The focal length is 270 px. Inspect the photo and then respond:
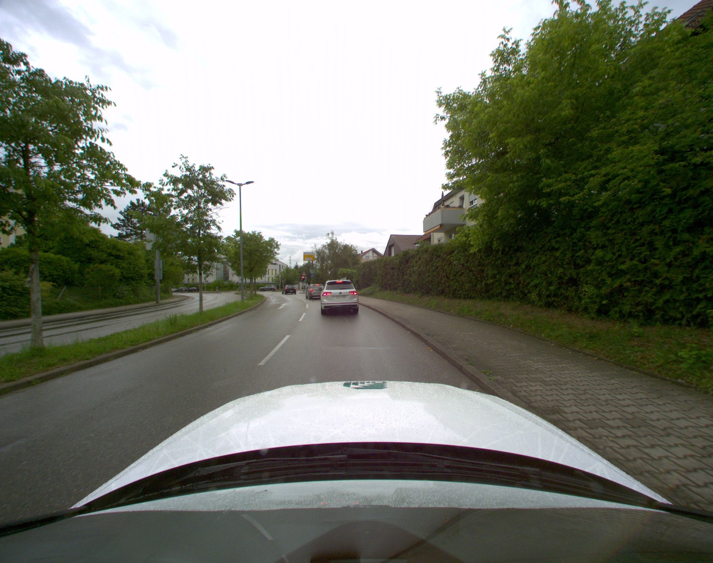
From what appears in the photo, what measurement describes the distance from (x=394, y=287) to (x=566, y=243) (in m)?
14.8

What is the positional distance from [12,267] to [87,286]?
497 cm

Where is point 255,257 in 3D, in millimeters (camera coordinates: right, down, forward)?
(-8559, -1748, 21581)

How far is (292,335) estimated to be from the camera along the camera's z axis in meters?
7.81

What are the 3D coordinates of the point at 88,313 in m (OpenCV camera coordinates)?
(-17.49, 2.13, 17.11)

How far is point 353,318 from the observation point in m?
11.6

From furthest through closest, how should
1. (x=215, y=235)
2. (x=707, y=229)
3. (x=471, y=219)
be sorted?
(x=215, y=235)
(x=471, y=219)
(x=707, y=229)

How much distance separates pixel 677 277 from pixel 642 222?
1.04 metres

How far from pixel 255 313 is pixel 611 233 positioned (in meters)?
14.2

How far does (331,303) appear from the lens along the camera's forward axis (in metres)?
11.9

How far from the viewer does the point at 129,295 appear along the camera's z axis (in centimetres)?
2389

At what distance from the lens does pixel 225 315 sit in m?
12.5

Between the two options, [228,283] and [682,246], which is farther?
[228,283]

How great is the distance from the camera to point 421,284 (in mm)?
14957

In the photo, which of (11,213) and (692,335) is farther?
(11,213)

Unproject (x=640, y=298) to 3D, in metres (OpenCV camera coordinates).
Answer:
(4.86, 0.32, 4.65)

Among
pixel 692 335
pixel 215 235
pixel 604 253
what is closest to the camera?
pixel 692 335

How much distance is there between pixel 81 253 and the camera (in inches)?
831

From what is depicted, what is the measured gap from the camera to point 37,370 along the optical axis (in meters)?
4.70

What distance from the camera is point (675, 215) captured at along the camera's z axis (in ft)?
13.5

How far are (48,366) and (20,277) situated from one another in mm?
15572

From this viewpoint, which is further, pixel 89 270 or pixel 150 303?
pixel 150 303

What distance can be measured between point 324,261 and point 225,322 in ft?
107
